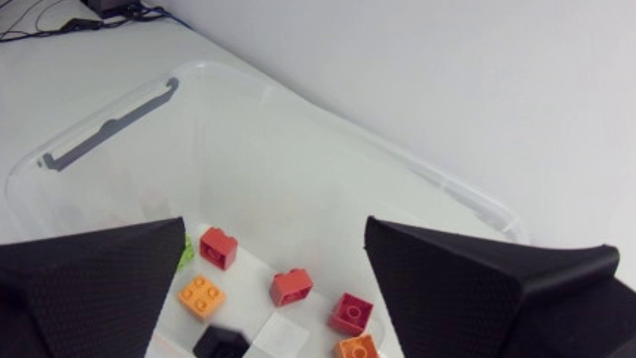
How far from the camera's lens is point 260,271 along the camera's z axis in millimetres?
328

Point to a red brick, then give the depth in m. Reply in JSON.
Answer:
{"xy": [214, 247], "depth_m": 0.297}

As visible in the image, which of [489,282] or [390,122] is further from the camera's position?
[390,122]

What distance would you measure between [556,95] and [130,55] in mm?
704

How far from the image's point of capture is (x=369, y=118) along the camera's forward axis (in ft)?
1.702

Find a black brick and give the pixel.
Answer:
[219,345]

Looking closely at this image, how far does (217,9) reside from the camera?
60.5 cm

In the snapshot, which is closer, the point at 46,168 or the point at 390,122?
the point at 46,168

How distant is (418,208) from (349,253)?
7.8cm

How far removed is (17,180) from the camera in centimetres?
13.1

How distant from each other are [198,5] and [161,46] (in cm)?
13.3

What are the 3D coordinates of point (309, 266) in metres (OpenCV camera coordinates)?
(-0.006, 0.083, 0.312)

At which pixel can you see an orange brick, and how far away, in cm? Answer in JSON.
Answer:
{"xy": [202, 293], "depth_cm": 27.3}

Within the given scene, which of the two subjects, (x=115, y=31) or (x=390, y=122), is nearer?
(x=390, y=122)

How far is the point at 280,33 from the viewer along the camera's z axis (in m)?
0.543

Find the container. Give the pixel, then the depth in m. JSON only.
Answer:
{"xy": [336, 132], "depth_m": 0.228}

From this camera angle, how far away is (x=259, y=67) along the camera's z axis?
0.614 meters

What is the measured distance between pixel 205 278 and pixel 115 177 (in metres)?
0.123

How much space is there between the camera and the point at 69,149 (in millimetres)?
167

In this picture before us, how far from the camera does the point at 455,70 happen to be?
39.4cm

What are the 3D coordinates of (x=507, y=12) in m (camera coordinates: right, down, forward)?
(0.226, -0.182, 0.312)
